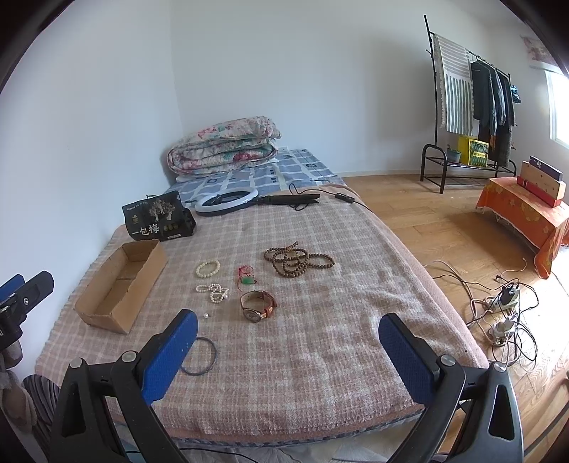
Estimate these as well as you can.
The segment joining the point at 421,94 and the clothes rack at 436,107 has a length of 42.0 centimeters.
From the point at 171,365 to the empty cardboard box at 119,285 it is 55.1 centimeters.
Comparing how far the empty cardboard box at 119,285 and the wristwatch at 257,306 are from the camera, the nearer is the wristwatch.
